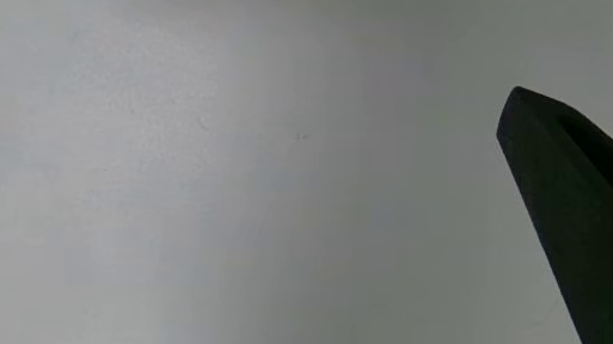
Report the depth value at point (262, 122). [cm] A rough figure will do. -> Approximately 23cm
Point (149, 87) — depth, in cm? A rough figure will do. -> Approximately 22cm
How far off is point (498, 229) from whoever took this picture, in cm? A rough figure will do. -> Approximately 25cm
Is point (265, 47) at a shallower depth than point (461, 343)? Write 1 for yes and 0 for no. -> 1
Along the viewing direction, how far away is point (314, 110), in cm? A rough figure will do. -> Approximately 23cm
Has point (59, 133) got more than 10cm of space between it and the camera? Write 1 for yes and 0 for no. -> 1
